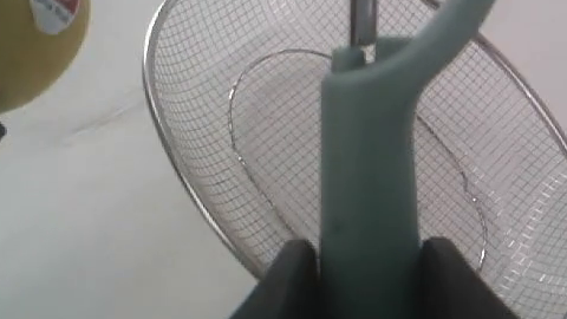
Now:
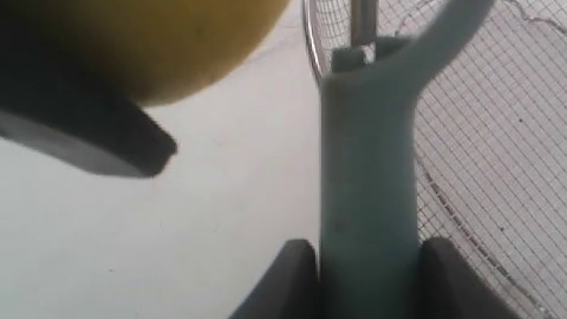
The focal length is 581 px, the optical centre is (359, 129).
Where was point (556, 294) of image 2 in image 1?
hidden
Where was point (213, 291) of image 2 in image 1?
[85, 305]
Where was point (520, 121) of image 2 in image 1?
hidden
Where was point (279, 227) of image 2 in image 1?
[141, 248]
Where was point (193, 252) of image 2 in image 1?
[66, 275]
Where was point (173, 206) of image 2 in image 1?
[48, 240]
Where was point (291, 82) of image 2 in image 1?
[148, 132]
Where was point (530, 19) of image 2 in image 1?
hidden
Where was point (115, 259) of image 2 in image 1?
out of view
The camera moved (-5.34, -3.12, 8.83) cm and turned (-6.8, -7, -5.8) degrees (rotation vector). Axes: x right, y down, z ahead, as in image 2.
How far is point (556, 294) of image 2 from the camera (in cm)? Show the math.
Same point in image 1: hidden, so can't triangulate
Depth by eye ~ 29.7 cm
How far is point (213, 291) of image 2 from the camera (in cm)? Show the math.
Same point in image 1: (85, 305)
Lens distortion: small
Corrected for the turn = (85, 305) rotated by (6.8, 7, 5.8) degrees = (161, 203)
Parallax in y = 203 - 291 = -88 px
Pixels from centre = 203 - 129 = 74 px
Depth = (focal length * move down - pixels from centre * move ahead) / parallax = (581 * (-3.12) - 74 * 8.83) / (-88) = (-1812.72 - 653.42) / (-88) = -2466.14 / (-88) = 28.0 cm
